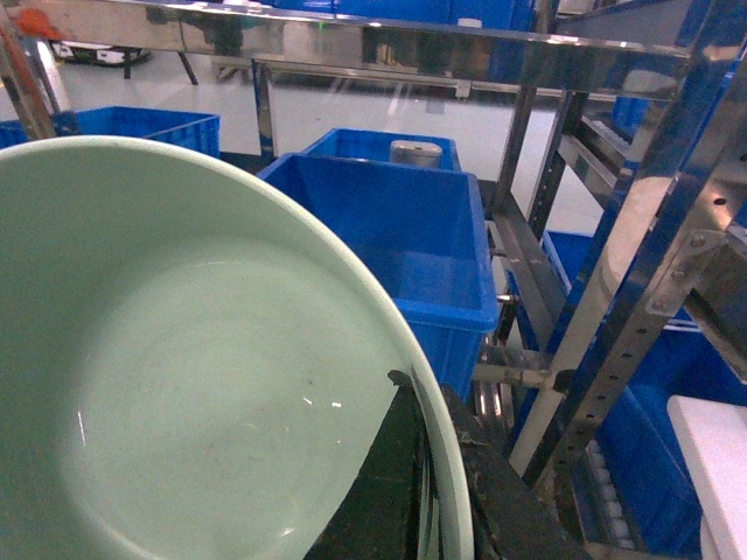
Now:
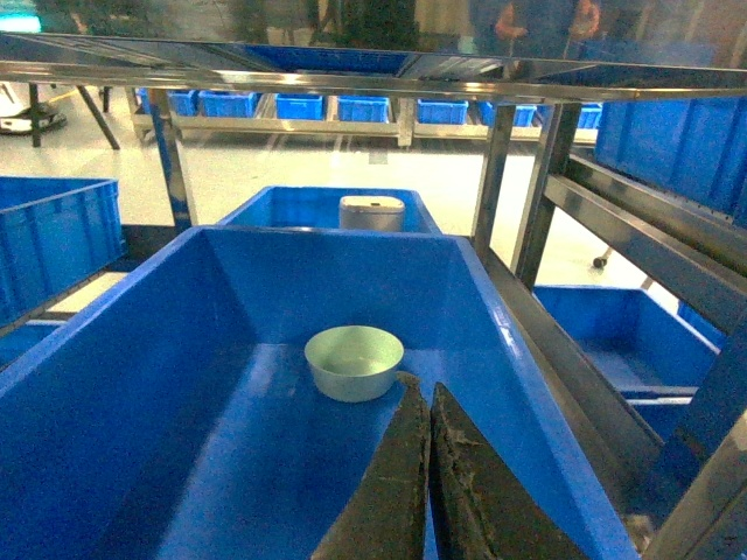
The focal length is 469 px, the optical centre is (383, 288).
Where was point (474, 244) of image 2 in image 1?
[496, 188]
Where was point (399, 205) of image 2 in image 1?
[438, 150]
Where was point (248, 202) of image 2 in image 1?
[321, 140]
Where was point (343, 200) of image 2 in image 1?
[393, 143]
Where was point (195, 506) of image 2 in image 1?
hidden
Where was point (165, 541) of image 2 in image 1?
hidden
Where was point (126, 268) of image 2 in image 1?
hidden
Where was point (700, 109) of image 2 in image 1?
hidden
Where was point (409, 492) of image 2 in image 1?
on the gripper
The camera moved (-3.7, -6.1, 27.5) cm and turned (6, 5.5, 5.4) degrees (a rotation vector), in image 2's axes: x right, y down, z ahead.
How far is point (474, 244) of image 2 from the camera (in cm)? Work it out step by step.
In image 1: (496, 188)
Lens distortion: small
Corrected for the turn = (496, 188) rotated by (-6, -5.5, -5.4) degrees = (441, 232)
Parallax in x = 441 − 474 = -33 px
Pixels from centre = 441 − 383 = 58 px
Depth = (focal length × move right − pixels from centre × move ahead) ÷ parallax = (469 × (-3.7) − 58 × 27.5) ÷ (-33) = (-1735.3 − 1595) ÷ (-33) = -3330.3 ÷ (-33) = 100.9 cm
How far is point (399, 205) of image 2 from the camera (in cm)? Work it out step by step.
In image 1: (438, 150)
Lens distortion: small
Corrected for the turn = (438, 150) rotated by (-6, -5.5, -5.4) degrees = (381, 200)
Parallax in x = 381 − 399 = -18 px
Pixels from centre = 381 − 383 = -2 px
Depth = (focal length × move right − pixels from centre × move ahead) ÷ parallax = (469 × (-3.7) − (-2) × 27.5) ÷ (-18) = (-1735.3 − (-55)) ÷ (-18) = -1680.3 ÷ (-18) = 93.3 cm
